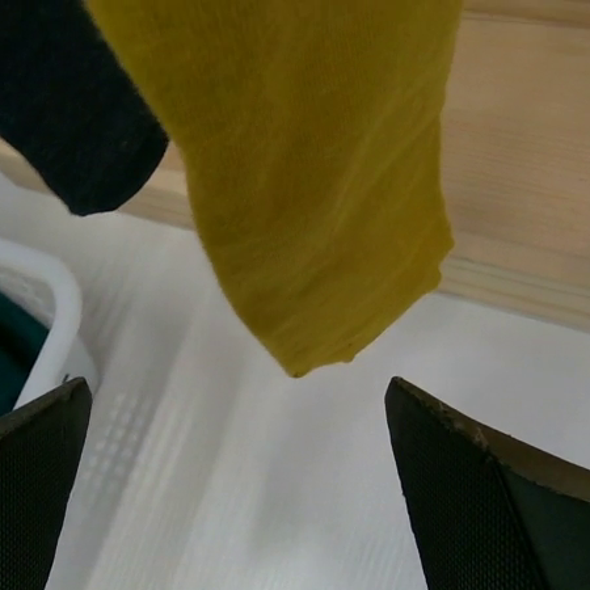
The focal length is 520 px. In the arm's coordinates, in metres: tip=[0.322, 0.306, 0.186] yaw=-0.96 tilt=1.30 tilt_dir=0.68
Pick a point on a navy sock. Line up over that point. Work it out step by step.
Navy sock: at (28, 92)
Going straight down, the gripper lands at: (307, 468)
Gap right in the image ≈ -0.063 m
Gap up in the image ≈ 0.095 m
Image right, in the arm's axes = (cos(yaw), sin(yaw)) = (cos(-0.96), sin(-0.96)) = (0.574, -0.819)
Image up, in the arm's axes = (-sin(yaw), cos(yaw)) = (0.819, 0.574)
Move = gap right * image right + gap up * image up = -0.063 * (0.574, -0.819) + 0.095 * (0.819, 0.574) = (0.042, 0.106) m
Target = tip + move = (0.322, 0.306) + (0.042, 0.106) = (0.364, 0.412) m
Length of the move = sqrt(0.042^2 + 0.106^2) = 0.114 m
Lined up already (within 0.02 m)? 0.114 >= 0.02, so no
